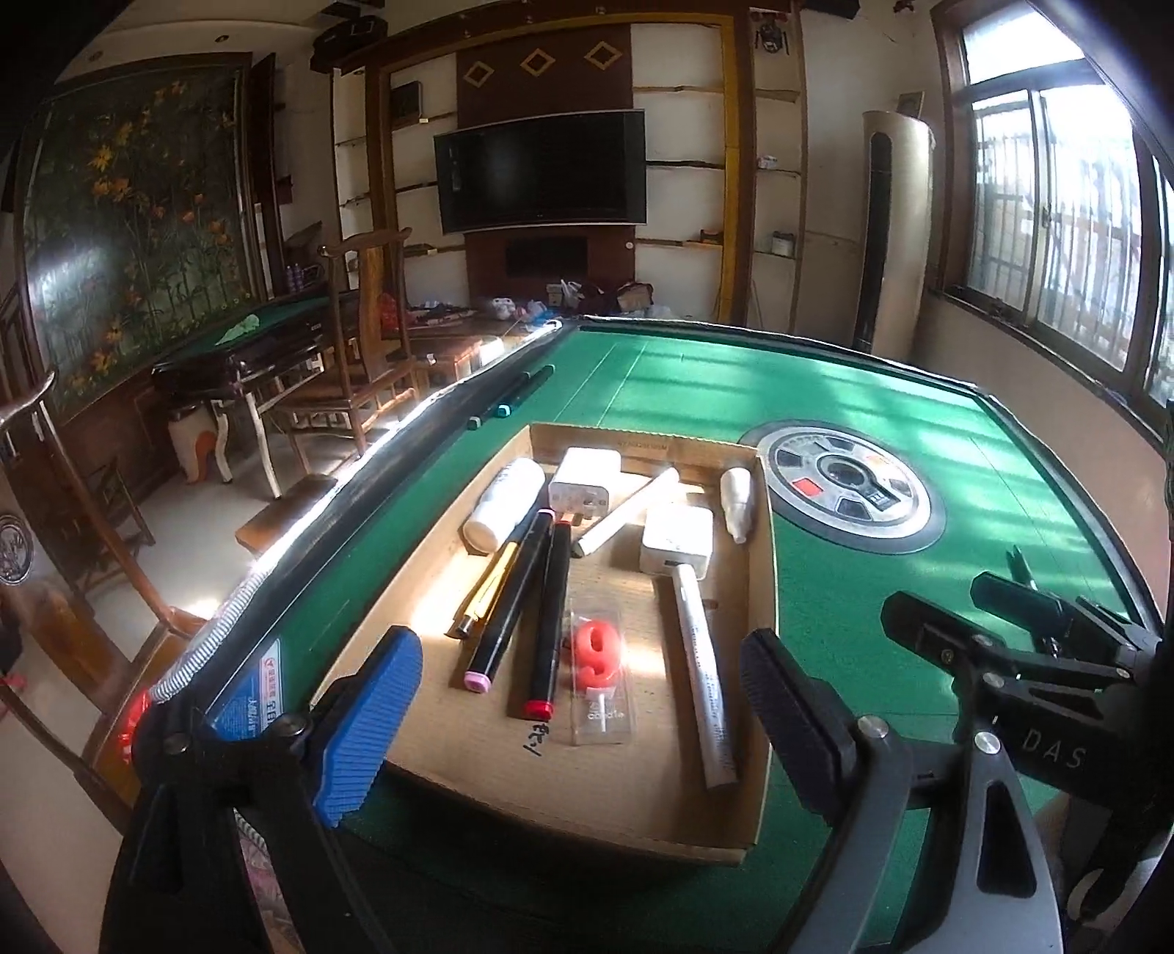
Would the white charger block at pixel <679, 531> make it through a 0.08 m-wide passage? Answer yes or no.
Yes
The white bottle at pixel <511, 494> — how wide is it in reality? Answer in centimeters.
3.4 cm, roughly.
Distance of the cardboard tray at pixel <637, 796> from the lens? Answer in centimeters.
17.6 cm, roughly.
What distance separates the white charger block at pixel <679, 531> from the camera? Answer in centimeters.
I'd estimate 29.1 cm.
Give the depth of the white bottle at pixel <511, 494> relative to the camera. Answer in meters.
0.321 m from the camera.
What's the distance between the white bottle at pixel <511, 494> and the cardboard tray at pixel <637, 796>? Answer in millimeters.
Around 217 mm.
